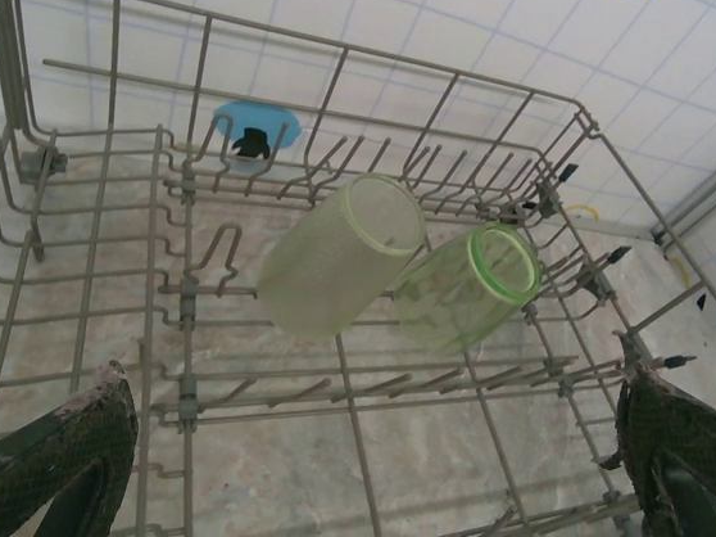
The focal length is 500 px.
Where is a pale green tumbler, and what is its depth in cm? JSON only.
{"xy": [349, 248], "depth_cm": 29.0}
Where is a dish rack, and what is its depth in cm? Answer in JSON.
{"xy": [67, 186], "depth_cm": 41.5}
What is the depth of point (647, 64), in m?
0.542
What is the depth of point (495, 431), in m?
0.389
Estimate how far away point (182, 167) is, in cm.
43.8
